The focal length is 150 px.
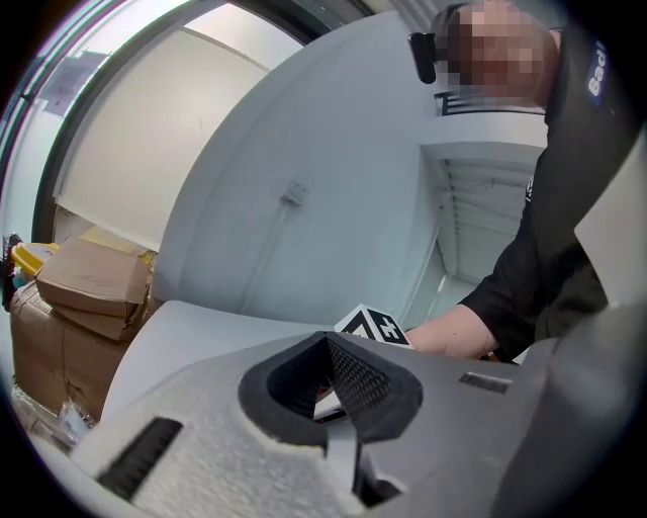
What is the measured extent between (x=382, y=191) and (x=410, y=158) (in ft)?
1.66

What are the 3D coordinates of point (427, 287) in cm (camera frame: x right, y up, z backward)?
(196.8, -56.9, -254.0)

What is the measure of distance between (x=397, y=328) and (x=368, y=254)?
790 mm

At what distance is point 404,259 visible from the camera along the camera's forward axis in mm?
1293

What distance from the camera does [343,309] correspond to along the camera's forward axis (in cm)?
93.9

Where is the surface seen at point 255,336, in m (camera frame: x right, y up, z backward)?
(-0.198, -0.230, -0.396)

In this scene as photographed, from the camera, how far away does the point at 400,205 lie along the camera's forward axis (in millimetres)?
1036

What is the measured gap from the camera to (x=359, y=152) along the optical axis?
701 millimetres

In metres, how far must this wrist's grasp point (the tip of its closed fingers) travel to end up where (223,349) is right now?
0.34

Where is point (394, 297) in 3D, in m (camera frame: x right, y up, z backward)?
(0.695, -0.390, -1.378)

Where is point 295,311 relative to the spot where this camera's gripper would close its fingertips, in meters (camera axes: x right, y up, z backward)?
(-0.144, -0.211, -0.617)

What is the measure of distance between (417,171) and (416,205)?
0.30 meters

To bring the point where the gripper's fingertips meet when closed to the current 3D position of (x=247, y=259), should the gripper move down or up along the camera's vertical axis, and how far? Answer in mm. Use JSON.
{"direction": "up", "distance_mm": 47}

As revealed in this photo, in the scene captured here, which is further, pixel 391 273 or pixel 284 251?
pixel 391 273

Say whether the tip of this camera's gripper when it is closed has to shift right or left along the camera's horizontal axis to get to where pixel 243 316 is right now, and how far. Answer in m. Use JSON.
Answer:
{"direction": "left", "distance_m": 0.280}

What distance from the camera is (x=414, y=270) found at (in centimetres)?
153.2

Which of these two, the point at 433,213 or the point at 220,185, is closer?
the point at 220,185

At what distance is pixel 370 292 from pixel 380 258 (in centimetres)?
26.2

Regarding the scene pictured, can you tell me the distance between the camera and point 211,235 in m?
0.44

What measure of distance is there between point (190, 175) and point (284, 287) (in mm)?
546

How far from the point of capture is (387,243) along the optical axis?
3.439 ft

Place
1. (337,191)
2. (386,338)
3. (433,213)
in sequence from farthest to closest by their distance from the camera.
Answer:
(433,213)
(337,191)
(386,338)

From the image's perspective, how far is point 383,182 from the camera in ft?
2.83

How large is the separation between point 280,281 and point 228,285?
21.0cm

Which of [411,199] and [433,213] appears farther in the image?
[433,213]

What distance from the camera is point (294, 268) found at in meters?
0.67

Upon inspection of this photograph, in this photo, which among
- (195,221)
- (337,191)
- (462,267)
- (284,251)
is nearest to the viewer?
(195,221)
